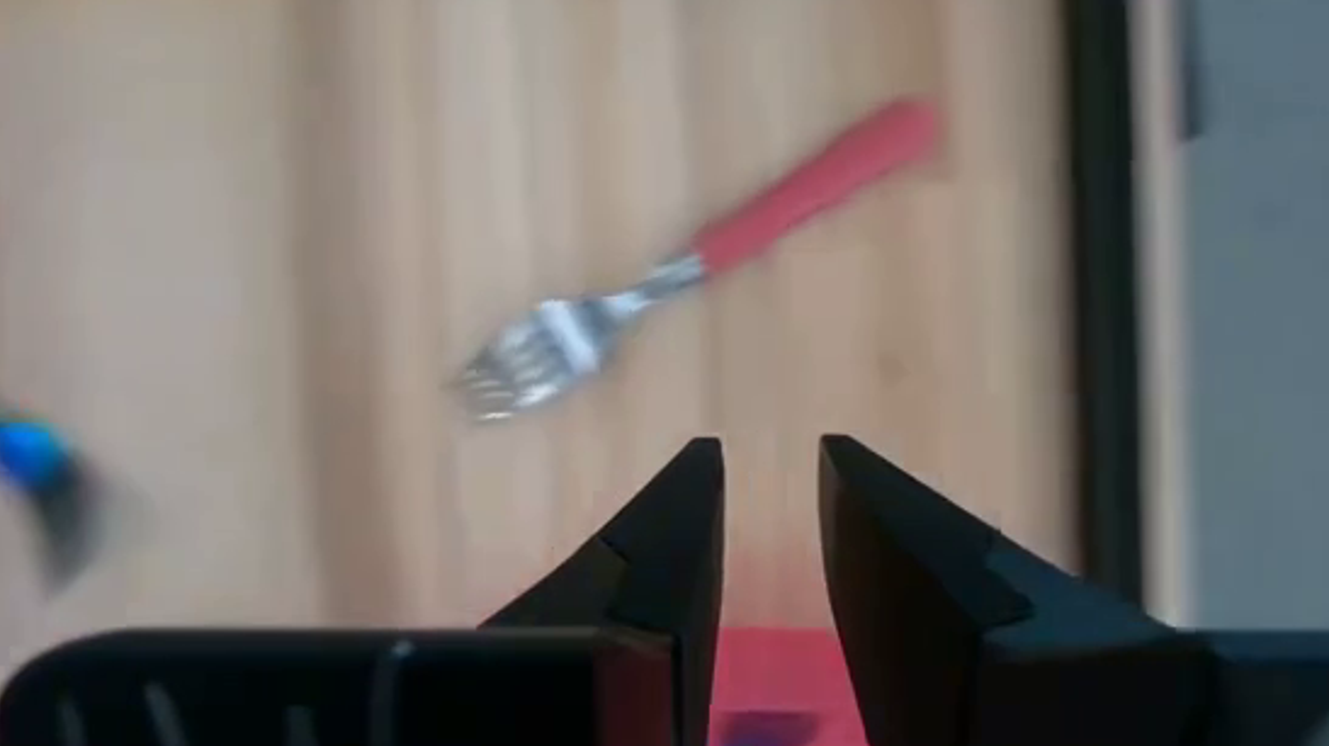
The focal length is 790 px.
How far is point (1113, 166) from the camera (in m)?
0.265
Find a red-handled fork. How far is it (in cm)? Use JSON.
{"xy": [550, 348], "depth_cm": 26.1}
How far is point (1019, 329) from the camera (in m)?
0.282
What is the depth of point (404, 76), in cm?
27.7
